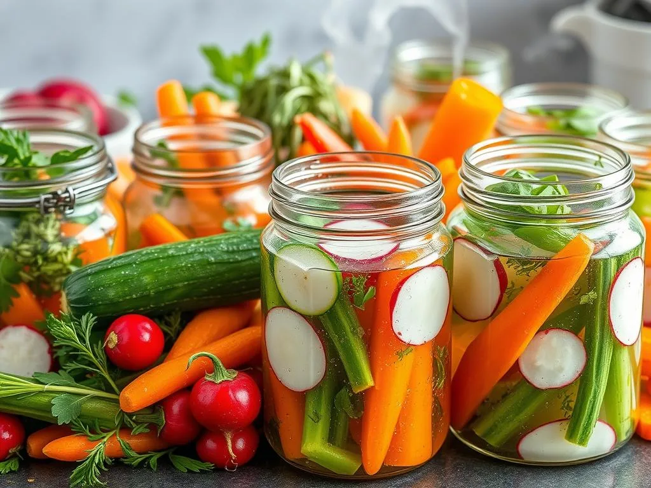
Operator: distance camera the baby carrot at (514,329)
Robot: 55.5 centimetres.
Operator: How far away from the viewer does the clear glass jar at (355,314) sit?
Robot: 54.5 centimetres.
Operator: What is the distance between the camera and the whole carrot at (186,374)?
Robot: 58.5 centimetres.
Operator: Estimate the distance from the camera to the carrot stick at (386,372).
Robot: 54.9 centimetres.
